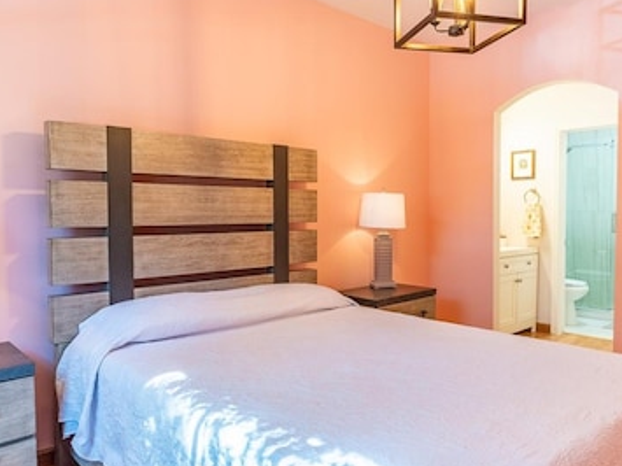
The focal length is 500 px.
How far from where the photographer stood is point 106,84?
251 centimetres

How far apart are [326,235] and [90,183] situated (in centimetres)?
172

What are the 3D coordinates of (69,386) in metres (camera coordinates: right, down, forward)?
(-1.01, 0.64, 2.11)

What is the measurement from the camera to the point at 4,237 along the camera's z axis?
223 centimetres

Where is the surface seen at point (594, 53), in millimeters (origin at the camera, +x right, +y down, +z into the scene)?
(1939, -1226, 3409)

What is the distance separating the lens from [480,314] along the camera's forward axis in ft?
13.5

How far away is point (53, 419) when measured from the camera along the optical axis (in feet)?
7.84

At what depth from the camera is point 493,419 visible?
1.29 m

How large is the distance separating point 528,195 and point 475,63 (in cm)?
159

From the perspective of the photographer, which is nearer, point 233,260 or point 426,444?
point 426,444

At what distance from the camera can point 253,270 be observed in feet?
9.88

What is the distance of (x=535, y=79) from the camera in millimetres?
3690

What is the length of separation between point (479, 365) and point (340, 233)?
2.04 metres

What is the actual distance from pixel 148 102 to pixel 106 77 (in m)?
0.23

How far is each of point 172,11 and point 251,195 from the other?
3.55 ft

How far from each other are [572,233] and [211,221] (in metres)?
4.68

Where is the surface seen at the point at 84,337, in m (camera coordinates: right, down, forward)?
(-0.95, 0.44, 2.12)

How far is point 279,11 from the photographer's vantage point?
3.24 metres

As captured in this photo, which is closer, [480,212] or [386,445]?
[386,445]

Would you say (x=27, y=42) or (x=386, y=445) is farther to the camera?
(x=27, y=42)

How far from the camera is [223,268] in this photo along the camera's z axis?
283 cm

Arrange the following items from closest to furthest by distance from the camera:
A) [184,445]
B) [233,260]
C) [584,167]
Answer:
[184,445] < [233,260] < [584,167]

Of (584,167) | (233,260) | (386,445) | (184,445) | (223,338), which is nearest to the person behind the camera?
(386,445)
